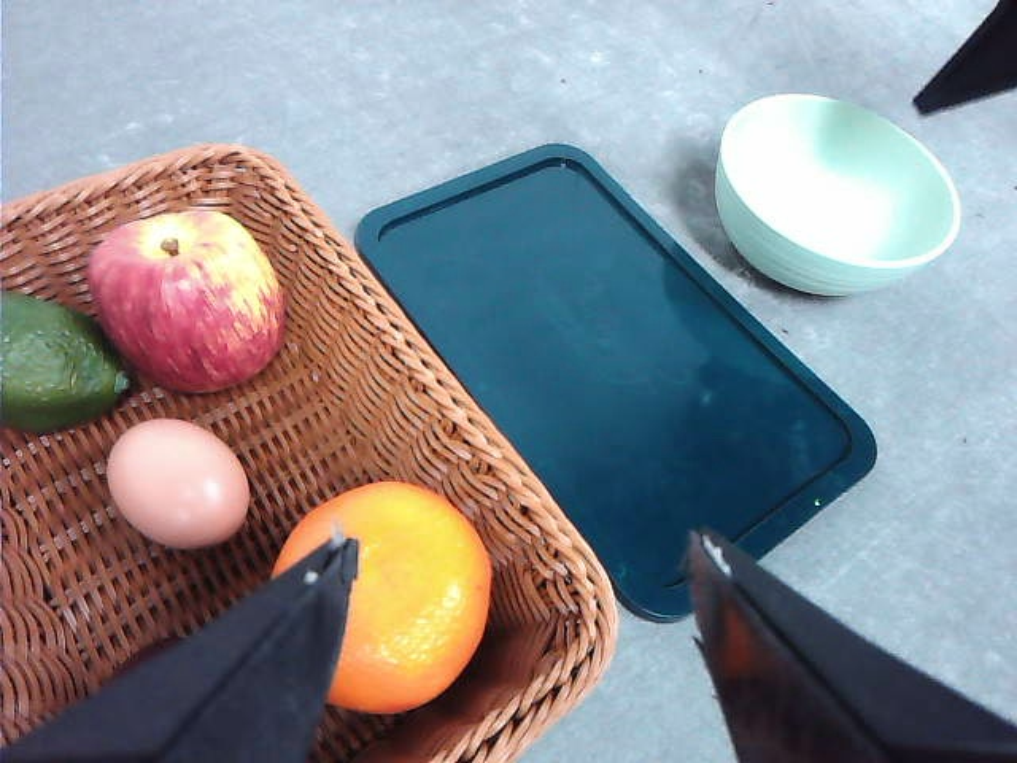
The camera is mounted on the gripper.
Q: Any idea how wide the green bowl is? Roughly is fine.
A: 139 mm
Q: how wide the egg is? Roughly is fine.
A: 56 mm
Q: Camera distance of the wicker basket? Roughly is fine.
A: 284 mm
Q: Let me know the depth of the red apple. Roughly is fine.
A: 279 mm
